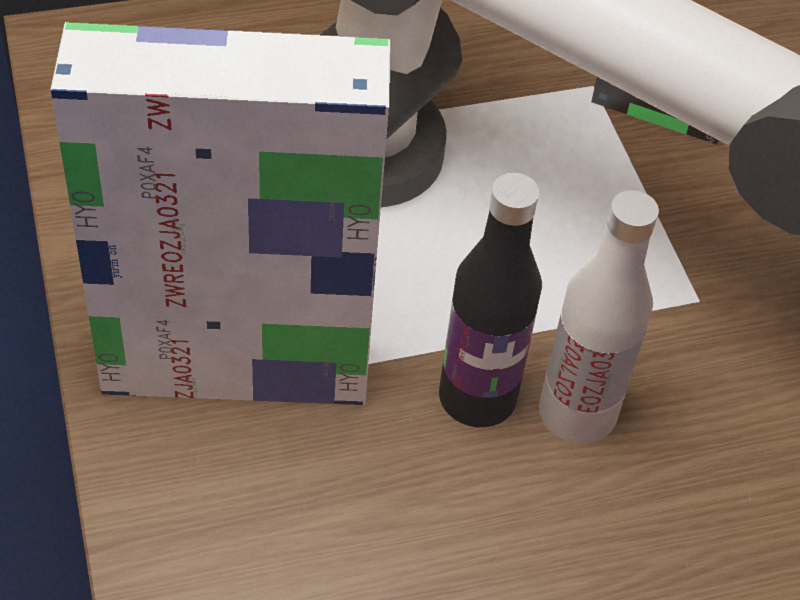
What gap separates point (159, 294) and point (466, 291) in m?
0.208

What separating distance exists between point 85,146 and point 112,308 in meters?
0.161

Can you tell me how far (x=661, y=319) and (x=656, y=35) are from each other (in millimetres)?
275

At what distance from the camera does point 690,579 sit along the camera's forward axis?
105.1 cm

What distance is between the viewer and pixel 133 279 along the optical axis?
1.004m

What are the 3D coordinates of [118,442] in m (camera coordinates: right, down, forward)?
(-0.205, 0.104, 1.090)

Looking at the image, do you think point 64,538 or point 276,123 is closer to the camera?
point 276,123

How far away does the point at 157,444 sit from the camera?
1091 mm

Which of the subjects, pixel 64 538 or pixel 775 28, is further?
pixel 64 538

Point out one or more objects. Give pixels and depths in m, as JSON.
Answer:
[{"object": "bottle", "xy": [601, 327], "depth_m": 1.005}]

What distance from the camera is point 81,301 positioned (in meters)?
1.167

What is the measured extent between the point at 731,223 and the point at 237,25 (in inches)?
18.87

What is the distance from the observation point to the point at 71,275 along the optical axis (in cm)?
118.2

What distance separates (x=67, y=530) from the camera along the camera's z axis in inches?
81.62

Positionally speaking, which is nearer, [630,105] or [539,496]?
[539,496]

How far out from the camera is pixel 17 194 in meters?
2.441

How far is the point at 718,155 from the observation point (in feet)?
4.288

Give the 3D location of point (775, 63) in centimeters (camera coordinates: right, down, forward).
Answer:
(24.8, -15.6, 98.9)
